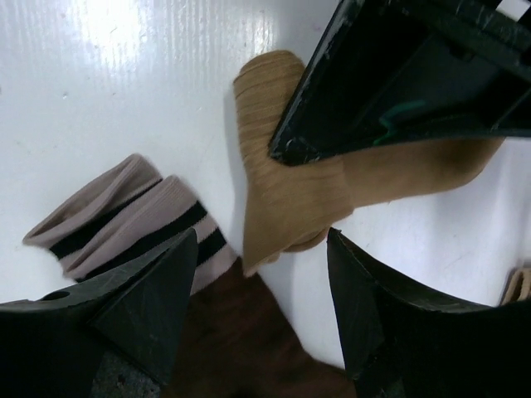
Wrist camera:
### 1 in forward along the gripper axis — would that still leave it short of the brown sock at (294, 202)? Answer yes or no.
no

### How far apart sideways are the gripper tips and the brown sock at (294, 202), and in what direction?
0.6 in to the right, more or less.

